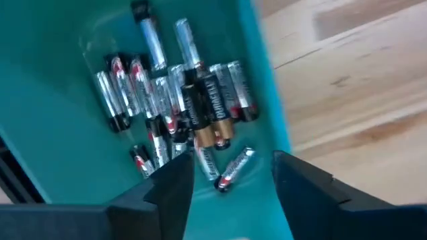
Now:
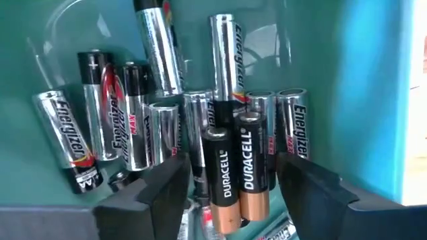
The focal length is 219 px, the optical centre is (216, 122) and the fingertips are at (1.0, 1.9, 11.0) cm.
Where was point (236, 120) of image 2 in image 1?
[200, 79]
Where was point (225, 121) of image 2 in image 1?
[194, 80]
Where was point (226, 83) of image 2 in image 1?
[190, 59]
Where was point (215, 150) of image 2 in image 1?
[188, 94]
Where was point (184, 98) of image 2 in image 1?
[167, 70]
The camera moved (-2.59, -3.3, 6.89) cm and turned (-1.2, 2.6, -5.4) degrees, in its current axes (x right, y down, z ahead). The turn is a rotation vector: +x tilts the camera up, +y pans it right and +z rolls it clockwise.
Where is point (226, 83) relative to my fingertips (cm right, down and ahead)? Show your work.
In image 1: (190, 59)
Lens distortion: small
Without the rotation = (190, 59) rotated by (1.2, -2.6, 5.4) degrees = (186, 51)
Disparity in x = 186 − 226 = -40 px
Pixels from centre = 186 − 216 = -30 px
Depth = (focal length × move right − pixels from centre × move ahead) / disparity = (219 × (-2.59) − (-30) × 6.89) / (-40) = (-567.21 − (-206.7)) / (-40) = -360.51 / (-40) = 9.0 cm
Right of the camera = (x − centre x) × depth / focal length = (226 − 216) × 9.0 / 219 = 0.4 cm
Down from the camera = (y − centre y) × depth / focal length = (83 − 122) × 9.0 / 219 = -1.6 cm
From the fingertips = (right, down, depth) − fingertips = (0.4, -1.6, 9.0) − (1.0, 1.9, 11.0) = (-0.6, -3.5, -2.0) cm
Would closing now pinch that exact spot? no
